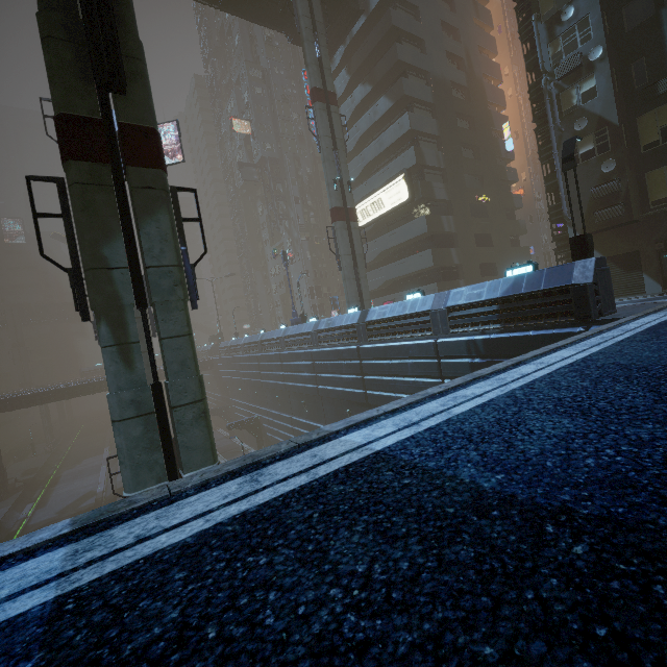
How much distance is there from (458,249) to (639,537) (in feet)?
107

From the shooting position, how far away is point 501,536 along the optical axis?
65.9 inches

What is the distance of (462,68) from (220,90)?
5855 centimetres

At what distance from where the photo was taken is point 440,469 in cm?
248

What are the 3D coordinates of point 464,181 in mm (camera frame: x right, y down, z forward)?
(12881, -14934, 32844)

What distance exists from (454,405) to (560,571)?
2.66 m

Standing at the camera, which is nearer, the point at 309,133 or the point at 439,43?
the point at 439,43

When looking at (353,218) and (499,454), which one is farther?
(353,218)

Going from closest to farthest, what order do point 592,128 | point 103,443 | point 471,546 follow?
point 471,546, point 592,128, point 103,443

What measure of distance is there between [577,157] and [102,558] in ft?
84.6

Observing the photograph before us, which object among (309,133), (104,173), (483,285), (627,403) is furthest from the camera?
(309,133)

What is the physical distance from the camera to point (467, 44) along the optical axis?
34688 millimetres

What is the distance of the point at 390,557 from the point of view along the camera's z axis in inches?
65.5

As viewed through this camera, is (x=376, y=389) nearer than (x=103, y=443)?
Yes

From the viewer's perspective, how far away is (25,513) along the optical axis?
35.2m

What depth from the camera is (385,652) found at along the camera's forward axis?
1189 millimetres

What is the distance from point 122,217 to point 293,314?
21746mm

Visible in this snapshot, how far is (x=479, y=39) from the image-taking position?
36125 mm

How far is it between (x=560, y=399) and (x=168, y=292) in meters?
8.53

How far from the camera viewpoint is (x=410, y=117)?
28969mm

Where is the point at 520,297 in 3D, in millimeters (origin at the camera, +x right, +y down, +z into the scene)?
(7051, -1355, 12570)

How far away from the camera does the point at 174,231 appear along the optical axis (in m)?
8.87

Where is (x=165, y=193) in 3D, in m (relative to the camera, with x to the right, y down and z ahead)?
(-4.40, -3.67, 8.73)
